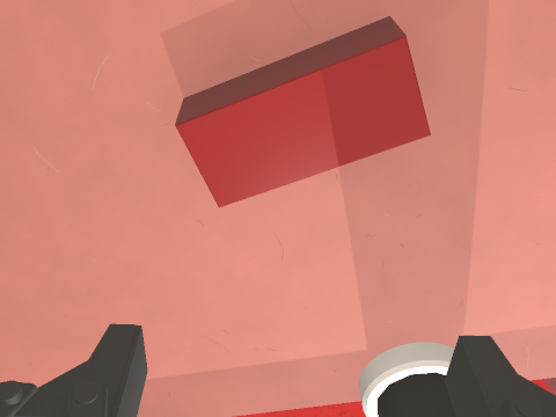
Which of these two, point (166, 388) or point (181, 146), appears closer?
point (181, 146)

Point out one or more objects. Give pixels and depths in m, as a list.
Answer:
- box [305, 114]: 0.257 m

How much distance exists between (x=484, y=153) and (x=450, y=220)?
4.9 centimetres

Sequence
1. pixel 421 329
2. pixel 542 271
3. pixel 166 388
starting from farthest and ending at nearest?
1. pixel 166 388
2. pixel 421 329
3. pixel 542 271

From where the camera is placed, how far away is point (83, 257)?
348 mm

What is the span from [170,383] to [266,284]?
13.1 centimetres

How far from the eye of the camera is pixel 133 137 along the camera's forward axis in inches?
11.84

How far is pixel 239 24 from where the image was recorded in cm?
26.8

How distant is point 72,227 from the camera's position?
1.097 ft

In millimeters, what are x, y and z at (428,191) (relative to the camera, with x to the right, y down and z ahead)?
(92, -10, 327)

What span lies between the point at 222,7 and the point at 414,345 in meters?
0.276

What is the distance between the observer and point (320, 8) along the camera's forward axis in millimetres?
265

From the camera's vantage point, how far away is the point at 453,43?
277 mm

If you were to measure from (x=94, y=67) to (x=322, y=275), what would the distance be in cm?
19.6

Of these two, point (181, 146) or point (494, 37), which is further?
point (181, 146)

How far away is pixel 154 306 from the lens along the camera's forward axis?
37.4cm

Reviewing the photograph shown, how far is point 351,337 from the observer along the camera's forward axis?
1.298 ft

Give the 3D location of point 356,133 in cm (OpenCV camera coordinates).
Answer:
(3.9, -3.7, 26.3)
